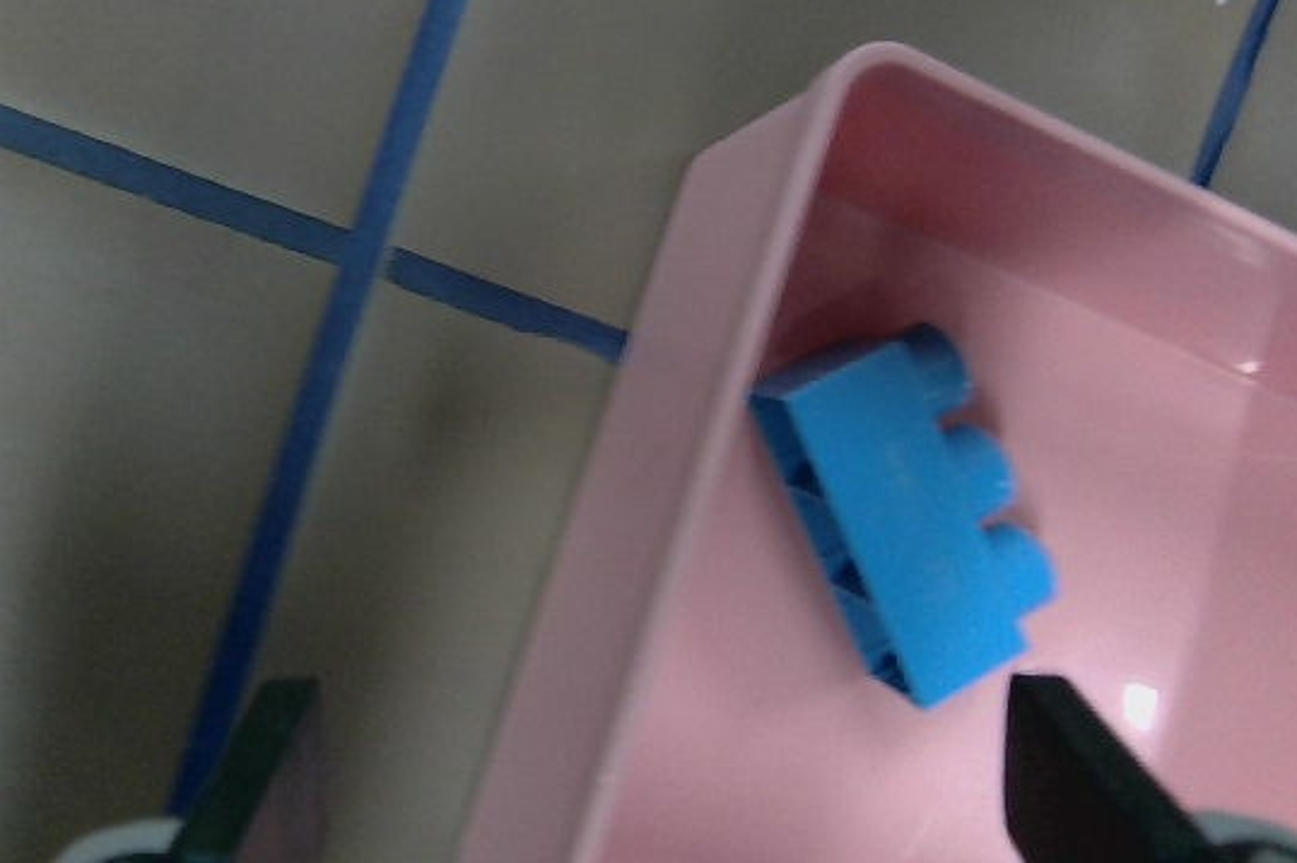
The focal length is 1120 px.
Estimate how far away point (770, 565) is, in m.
0.33
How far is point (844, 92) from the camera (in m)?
0.22
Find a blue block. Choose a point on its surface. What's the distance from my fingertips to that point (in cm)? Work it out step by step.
Where the fingertips would meet: at (669, 689), depth ≈ 16.0 cm
Blue block: at (895, 490), depth ≈ 29.9 cm
Forward = object depth - fingertip depth = 29.9 - 16.0 = 13.9 cm
Right of the fingertips ≈ 7.1 cm
Down from the fingertips ≈ -0.4 cm
Distance = sqrt(forward^2 + right^2 + down^2) = sqrt(13.9^2 + 7.1^2 + (-0.4)^2) = 15.6 cm
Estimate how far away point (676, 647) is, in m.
0.32
